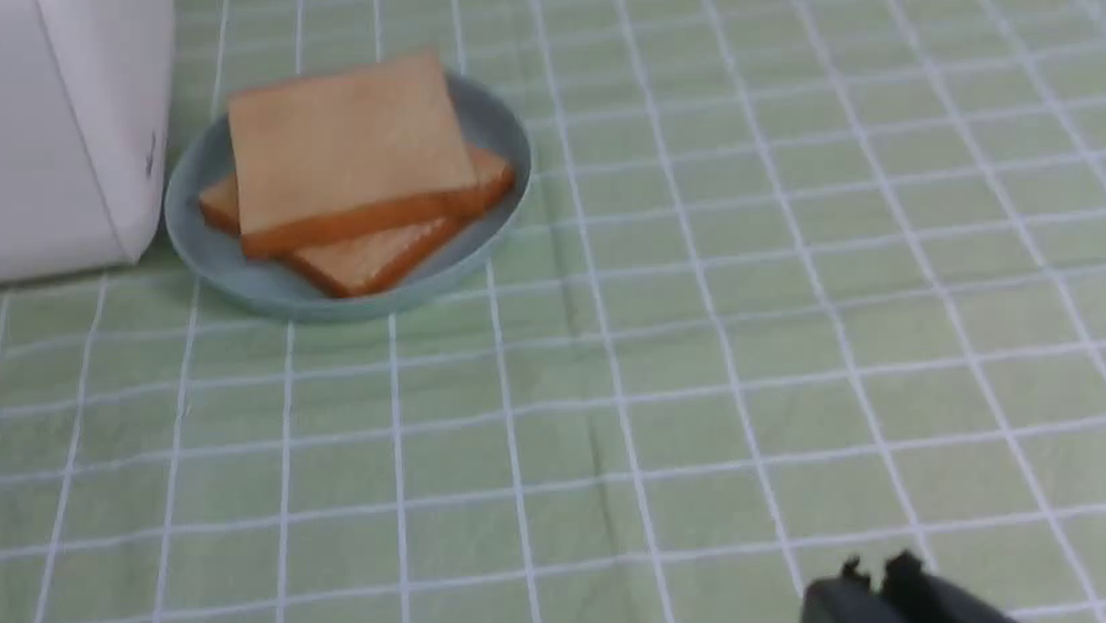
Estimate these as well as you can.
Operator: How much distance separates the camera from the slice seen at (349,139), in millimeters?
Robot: That's 611 mm.
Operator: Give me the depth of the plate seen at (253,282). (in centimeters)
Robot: It's about 59 cm away.
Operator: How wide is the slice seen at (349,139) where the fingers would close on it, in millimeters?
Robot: It measures about 113 mm.
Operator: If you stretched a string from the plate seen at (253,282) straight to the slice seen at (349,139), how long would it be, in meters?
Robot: About 0.09 m apart.
